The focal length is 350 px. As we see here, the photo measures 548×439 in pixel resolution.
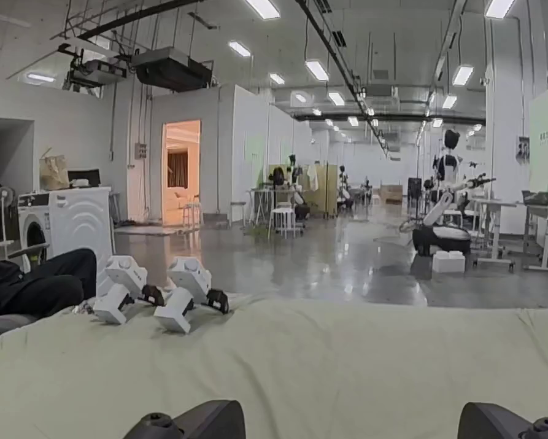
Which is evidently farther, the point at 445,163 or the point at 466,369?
the point at 445,163

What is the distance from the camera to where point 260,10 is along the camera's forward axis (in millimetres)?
4617

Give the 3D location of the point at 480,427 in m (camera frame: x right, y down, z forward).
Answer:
(0.048, 0.050, 0.063)

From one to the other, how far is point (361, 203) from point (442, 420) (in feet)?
21.631

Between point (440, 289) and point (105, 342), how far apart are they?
8.784 feet

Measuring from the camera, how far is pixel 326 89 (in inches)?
293.16

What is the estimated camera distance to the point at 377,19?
20.183 ft

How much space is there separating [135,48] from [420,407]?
25.985ft

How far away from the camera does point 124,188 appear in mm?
7055

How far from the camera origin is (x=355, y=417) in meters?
0.463

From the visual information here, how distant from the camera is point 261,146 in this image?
25.203ft

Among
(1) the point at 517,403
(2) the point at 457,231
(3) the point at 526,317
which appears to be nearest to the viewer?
(1) the point at 517,403

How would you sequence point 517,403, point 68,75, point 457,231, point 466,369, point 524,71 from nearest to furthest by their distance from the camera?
point 517,403 → point 466,369 → point 457,231 → point 524,71 → point 68,75

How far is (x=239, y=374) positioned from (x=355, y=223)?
586.0 cm

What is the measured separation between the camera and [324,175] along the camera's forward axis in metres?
7.048

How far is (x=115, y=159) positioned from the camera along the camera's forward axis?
7.076m

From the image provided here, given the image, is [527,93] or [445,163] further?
[527,93]

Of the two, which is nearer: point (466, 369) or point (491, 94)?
point (466, 369)

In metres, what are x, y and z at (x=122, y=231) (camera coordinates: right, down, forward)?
(-3.031, 0.173, 6.634)

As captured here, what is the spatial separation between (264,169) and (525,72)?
557.8 centimetres

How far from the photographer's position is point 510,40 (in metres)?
4.683

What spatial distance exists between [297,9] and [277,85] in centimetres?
205.2

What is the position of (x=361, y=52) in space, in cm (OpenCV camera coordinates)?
(177.3, -375.8, 706.7)
